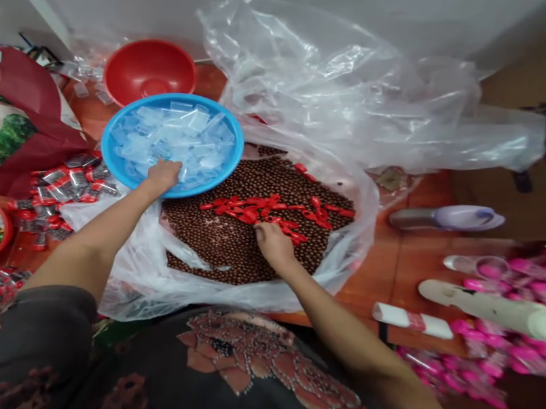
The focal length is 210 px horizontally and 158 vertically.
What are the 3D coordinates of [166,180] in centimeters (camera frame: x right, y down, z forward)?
(-20.7, -6.6, 39.1)

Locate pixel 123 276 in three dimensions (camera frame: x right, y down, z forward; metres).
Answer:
(-0.347, 0.235, 0.426)

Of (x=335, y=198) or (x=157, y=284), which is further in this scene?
(x=335, y=198)

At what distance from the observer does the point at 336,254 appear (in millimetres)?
584

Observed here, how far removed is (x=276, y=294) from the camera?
53.7cm

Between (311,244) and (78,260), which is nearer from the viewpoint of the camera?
(78,260)

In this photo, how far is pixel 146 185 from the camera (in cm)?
34.9

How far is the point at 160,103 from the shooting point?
0.445 m

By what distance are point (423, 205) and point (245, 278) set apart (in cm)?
56.3

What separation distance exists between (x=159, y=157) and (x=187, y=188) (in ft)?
0.450

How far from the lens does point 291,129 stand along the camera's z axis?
49.7 cm

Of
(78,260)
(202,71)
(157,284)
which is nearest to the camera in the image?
(78,260)

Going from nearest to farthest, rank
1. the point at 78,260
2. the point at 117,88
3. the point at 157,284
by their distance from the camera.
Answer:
the point at 78,260, the point at 157,284, the point at 117,88

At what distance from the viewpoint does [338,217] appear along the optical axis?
0.627 metres

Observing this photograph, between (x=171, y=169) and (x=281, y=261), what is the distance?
0.338 metres

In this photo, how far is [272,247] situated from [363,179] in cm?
27.7

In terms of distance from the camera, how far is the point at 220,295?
0.473m

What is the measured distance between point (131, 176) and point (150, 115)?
0.648ft

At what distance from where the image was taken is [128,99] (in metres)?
0.525

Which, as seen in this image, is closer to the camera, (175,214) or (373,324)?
(175,214)

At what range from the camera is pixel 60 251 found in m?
0.183

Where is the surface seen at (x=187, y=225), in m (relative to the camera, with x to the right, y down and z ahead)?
(-0.217, 0.074, 0.526)

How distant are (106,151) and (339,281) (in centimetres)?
67.4
